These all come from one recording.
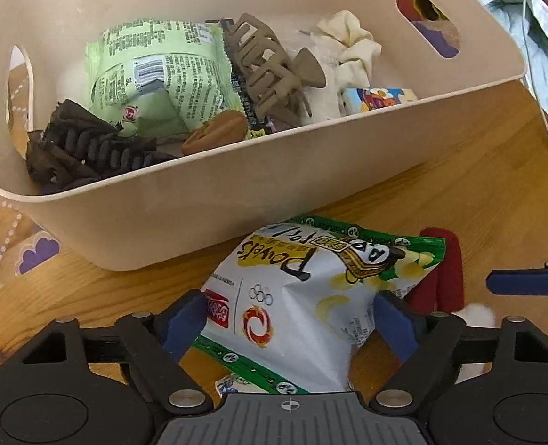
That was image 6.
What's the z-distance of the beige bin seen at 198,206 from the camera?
12.6 cm
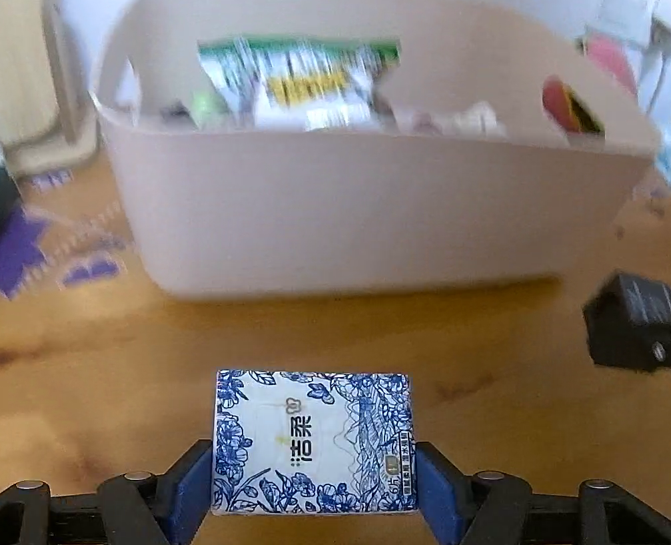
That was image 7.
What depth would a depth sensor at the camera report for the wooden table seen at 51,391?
20.5 cm
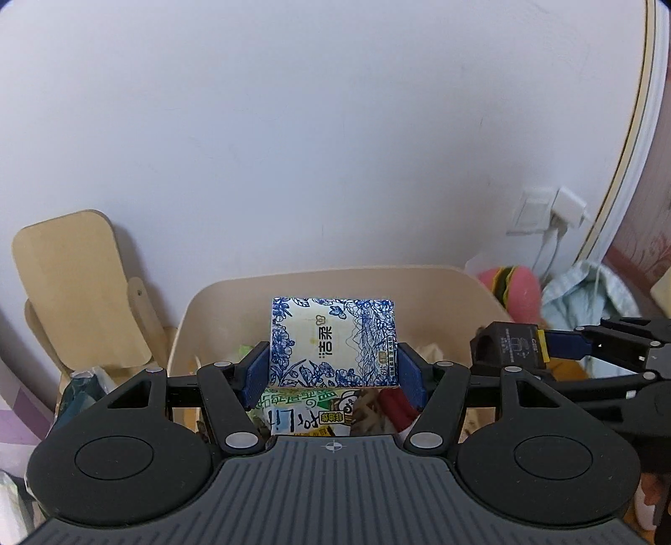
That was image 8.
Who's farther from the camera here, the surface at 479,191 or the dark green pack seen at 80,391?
The surface at 479,191
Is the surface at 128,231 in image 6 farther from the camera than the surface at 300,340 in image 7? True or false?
False
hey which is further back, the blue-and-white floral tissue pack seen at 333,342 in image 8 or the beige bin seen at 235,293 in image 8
The beige bin
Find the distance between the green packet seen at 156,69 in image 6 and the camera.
16.8 cm
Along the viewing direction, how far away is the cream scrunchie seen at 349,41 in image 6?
25.1 cm
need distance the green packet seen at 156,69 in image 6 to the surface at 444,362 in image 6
18.2 cm
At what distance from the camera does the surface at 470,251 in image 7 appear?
25.8 cm
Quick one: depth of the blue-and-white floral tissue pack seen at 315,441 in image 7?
13.1 cm
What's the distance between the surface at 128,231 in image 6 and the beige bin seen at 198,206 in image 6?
2.8 cm
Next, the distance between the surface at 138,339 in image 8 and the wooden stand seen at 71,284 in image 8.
9.2 cm
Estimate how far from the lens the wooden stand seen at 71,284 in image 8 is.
22.1 cm
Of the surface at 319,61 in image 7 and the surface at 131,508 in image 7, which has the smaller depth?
The surface at 131,508 in image 7
